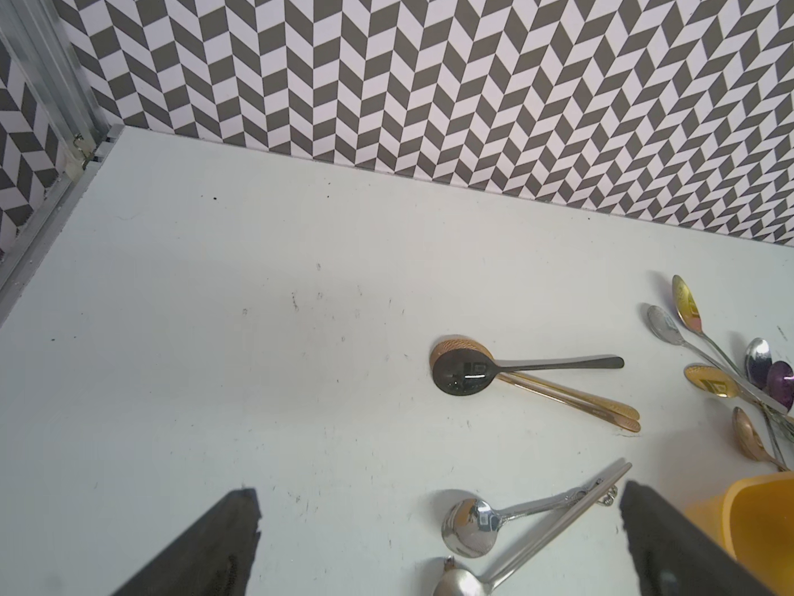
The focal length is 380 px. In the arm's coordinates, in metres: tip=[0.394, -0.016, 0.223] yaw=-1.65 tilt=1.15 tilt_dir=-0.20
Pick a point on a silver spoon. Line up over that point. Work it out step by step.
Silver spoon: at (473, 523)
Spot straight below the gripper: (339, 557)
Offset right in the image ≈ 0.094 m
Offset up in the image ≈ 0.019 m
Image right, in the arm's axes = (cos(yaw), sin(yaw)) = (cos(-1.65), sin(-1.65)) = (-0.079, -0.997)
Image up, in the arm's axes = (-sin(yaw), cos(yaw)) = (0.997, -0.079)
Move = offset right × image right + offset up × image up = 0.094 × (-0.079, -0.997) + 0.019 × (0.997, -0.079) = (0.012, -0.095) m
New position = tip + move = (0.394, -0.016) + (0.012, -0.095) = (0.406, -0.111) m
Length of the move = √(0.012² + (-0.095)²) = 0.096 m
Lined up before moving (within 0.02 m)? 0.096 ≥ 0.02, so no
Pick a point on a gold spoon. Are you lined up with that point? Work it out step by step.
Gold spoon: at (748, 438)
Spot straight below the gripper: (339, 557)
Offset right in the image ≈ 0.393 m
Offset up in the image ≈ 0.094 m
Image right, in the arm's axes = (cos(yaw), sin(yaw)) = (cos(-1.65), sin(-1.65)) = (-0.079, -0.997)
Image up, in the arm's axes = (-sin(yaw), cos(yaw)) = (0.997, -0.079)
Move = offset right × image right + offset up × image up = 0.393 × (-0.079, -0.997) + 0.094 × (0.997, -0.079) = (0.063, -0.399) m
New position = tip + move = (0.394, -0.016) + (0.063, -0.399) = (0.457, -0.415) m
Length of the move = √(0.063² + (-0.399)²) = 0.404 m
Lined up (within 0.02 m)? 0.404 ≥ 0.02, so no
